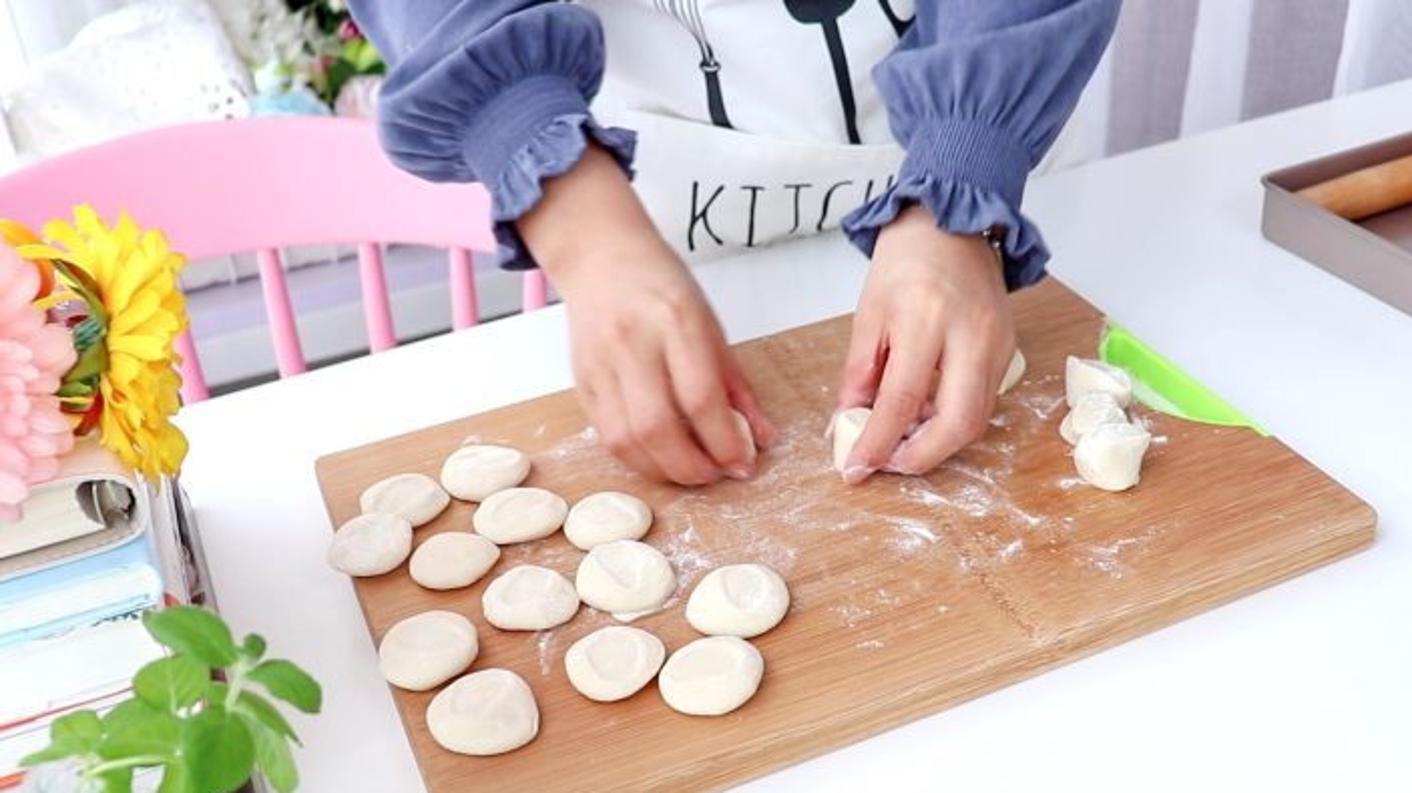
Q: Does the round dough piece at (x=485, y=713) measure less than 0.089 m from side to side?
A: Yes.
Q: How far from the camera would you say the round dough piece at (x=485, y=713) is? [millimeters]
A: The round dough piece at (x=485, y=713) lies at roughly 1002 mm from the camera.
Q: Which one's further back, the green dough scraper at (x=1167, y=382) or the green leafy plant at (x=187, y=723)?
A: Between the green dough scraper at (x=1167, y=382) and the green leafy plant at (x=187, y=723), the greater distance from the camera belongs to the green dough scraper.
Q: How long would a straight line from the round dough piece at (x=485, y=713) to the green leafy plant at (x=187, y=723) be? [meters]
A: The round dough piece at (x=485, y=713) and the green leafy plant at (x=187, y=723) are 0.242 m apart.
